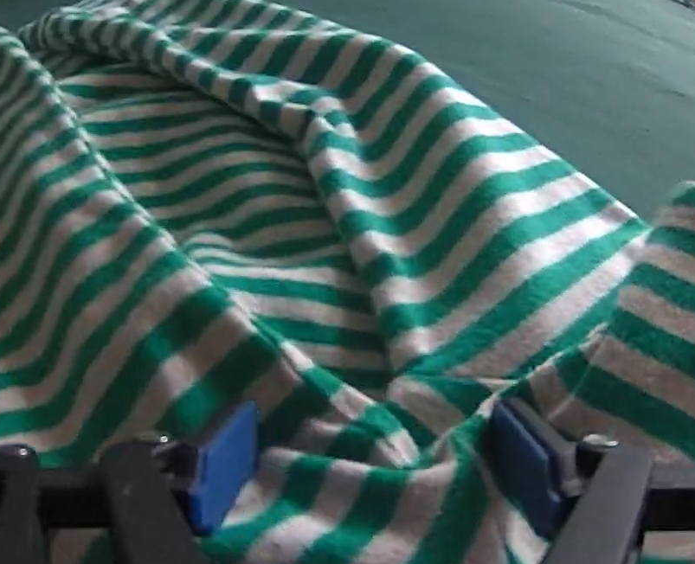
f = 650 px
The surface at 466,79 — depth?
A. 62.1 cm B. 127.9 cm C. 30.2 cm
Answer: C
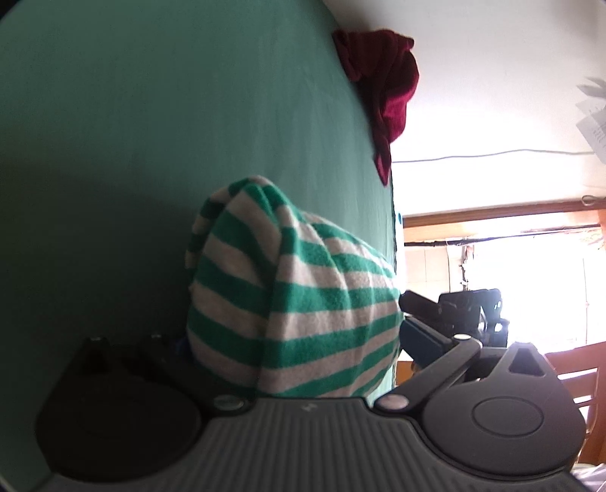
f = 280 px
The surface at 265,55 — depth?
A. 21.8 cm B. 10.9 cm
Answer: A
